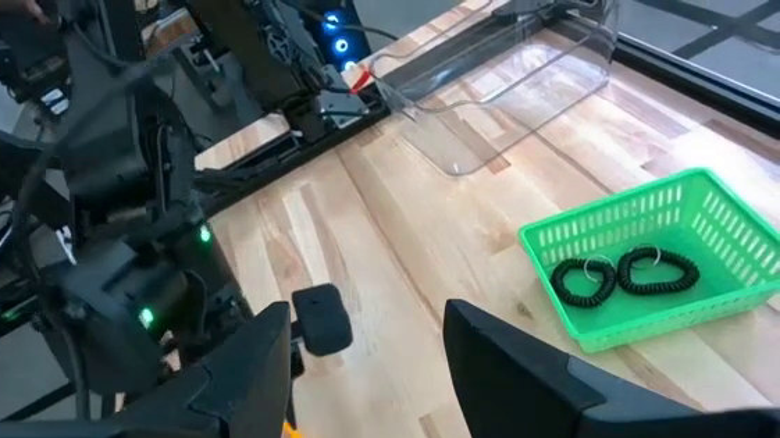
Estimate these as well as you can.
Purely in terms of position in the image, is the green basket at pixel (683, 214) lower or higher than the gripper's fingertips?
In the image, the green basket at pixel (683, 214) appears higher than the gripper's fingertips.
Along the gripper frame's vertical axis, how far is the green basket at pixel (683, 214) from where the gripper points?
Move 0.052m down.
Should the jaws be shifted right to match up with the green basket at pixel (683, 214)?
Yes
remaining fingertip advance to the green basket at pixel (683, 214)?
0.275m in the pointing direction.
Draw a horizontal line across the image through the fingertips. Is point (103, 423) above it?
No.
